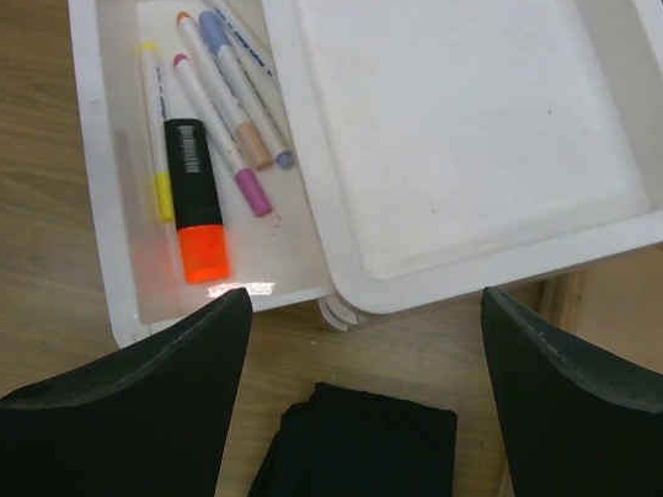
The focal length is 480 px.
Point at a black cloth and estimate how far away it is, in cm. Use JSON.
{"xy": [357, 460], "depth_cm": 38.2}
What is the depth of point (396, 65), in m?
0.26
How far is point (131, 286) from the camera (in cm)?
23.1
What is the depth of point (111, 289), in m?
0.23
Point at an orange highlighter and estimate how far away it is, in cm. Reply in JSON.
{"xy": [196, 197], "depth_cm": 29.4}
